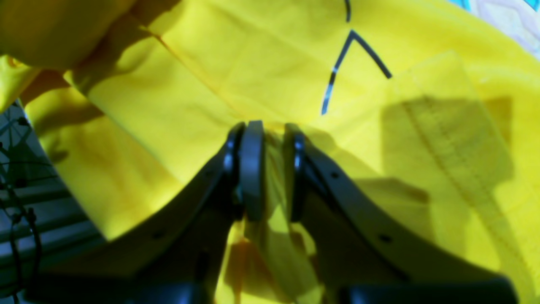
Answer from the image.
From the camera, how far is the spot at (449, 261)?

roughly 5.0 centimeters

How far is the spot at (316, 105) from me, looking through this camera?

roughly 12.2 centimeters

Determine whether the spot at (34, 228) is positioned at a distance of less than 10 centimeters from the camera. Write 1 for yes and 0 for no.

0

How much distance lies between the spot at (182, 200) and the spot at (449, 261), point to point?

roughly 7.0 centimeters

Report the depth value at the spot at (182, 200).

roughly 7.1 centimeters

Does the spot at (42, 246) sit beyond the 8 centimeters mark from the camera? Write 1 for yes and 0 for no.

1

